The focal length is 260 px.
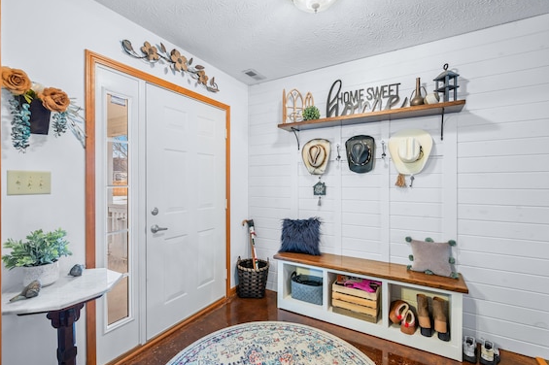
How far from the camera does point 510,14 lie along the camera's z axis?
1.98m

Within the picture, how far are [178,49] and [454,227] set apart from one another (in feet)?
9.55

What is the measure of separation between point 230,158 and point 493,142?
2.42 m

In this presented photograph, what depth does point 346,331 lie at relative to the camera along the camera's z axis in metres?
2.30

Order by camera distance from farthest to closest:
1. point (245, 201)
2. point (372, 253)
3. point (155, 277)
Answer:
point (245, 201) > point (372, 253) > point (155, 277)

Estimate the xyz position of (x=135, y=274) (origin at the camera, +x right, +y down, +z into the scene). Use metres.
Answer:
(-1.08, 0.72, 1.97)

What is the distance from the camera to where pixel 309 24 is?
2.07 metres

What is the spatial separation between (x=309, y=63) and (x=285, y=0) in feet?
3.25

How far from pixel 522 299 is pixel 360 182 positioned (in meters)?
1.49

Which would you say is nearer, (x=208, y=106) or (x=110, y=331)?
(x=110, y=331)

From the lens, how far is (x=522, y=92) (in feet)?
6.76

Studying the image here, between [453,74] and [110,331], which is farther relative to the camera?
[453,74]

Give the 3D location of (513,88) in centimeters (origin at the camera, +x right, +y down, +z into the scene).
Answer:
(185, -72, 208)

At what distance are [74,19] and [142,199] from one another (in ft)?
4.13

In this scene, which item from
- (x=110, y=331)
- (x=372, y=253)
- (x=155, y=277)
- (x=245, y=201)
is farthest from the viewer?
(x=245, y=201)

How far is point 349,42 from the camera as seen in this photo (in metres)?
2.34

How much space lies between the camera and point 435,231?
232 centimetres

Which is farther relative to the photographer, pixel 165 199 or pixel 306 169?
pixel 306 169

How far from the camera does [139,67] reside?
2.04 metres

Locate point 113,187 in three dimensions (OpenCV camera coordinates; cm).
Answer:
(-119, 4, 186)

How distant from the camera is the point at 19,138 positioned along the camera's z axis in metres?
1.37

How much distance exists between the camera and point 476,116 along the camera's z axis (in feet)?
7.19

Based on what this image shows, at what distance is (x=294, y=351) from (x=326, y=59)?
2.67 m
